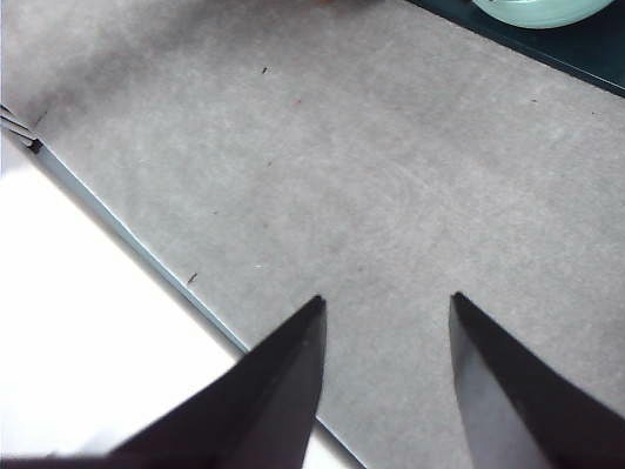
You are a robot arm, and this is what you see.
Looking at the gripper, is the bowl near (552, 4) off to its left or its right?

Pretty sure it's right.

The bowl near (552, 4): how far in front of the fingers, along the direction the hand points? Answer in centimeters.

Approx. 18.2 centimeters.

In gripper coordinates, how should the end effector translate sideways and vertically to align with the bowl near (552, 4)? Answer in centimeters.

Move the gripper 8.5 centimeters right and 6.0 centimeters up.

